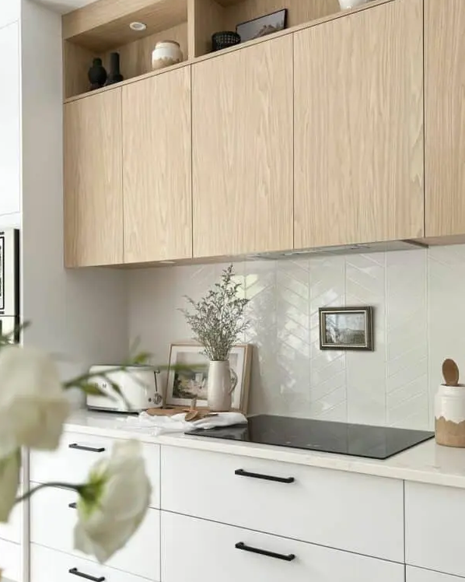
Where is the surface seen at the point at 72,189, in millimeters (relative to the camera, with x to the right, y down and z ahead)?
(-707, -448, 2975)

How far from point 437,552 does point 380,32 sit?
1.54 m

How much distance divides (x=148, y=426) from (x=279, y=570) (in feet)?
2.33

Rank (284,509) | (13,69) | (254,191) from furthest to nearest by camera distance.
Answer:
(13,69)
(254,191)
(284,509)

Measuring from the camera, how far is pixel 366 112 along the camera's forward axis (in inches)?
84.9

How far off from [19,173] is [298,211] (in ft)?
4.12

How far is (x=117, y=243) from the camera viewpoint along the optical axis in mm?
2806

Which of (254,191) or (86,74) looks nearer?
(254,191)

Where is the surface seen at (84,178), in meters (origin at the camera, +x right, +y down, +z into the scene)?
(-0.65, -0.49, 2.94)

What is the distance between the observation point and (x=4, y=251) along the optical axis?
9.15ft

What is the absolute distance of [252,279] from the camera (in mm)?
2800

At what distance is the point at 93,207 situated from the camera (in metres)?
2.89

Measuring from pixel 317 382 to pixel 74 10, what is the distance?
1919mm

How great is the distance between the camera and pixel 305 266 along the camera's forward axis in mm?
2652

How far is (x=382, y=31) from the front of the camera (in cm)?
213

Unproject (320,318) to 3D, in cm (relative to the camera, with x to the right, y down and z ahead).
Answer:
(34, 11, 259)

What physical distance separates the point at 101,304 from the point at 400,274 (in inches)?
55.2

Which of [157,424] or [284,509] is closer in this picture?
[284,509]

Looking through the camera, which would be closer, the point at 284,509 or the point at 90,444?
the point at 284,509

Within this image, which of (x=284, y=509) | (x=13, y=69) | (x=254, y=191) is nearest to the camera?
(x=284, y=509)

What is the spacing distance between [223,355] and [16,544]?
1152 mm

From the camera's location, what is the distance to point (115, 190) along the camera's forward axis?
283 cm

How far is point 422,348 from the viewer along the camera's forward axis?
236 cm
